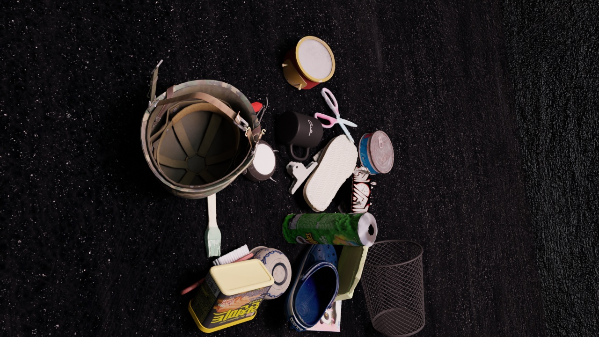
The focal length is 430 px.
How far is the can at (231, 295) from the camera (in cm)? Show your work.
Edge pixels: (188, 307), (274, 279)
Real size across the view ≈ 16.9 cm
Size in the image = √((274 − 188)² + (307 − 279)²) = 90 px
Depth = focal length × real size ÷ size in the image = 430 × 16.9 ÷ 90 = 80.7 cm
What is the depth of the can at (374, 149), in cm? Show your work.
Edge pixels: (376, 131), (376, 174)
Real size across the view ≈ 13.1 cm
Size in the image = 174 − 131 = 43 px
Depth = focal length × real size ÷ size in the image = 430 × 13.1 ÷ 43 = 131.0 cm
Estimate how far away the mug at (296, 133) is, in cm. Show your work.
Edge pixels: (297, 112), (297, 161)
Real size across the view ≈ 11.8 cm
Size in the image = 161 − 112 = 49 px
Depth = focal length × real size ÷ size in the image = 430 × 11.8 ÷ 49 = 103.6 cm
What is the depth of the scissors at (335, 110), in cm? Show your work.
Edge pixels: (322, 88), (353, 142)
Real size across the view ≈ 17.0 cm
Size in the image = √((353 − 322)² + (142 − 88)²) = 62 px
Depth = focal length × real size ÷ size in the image = 430 × 17.0 ÷ 62 = 117.9 cm
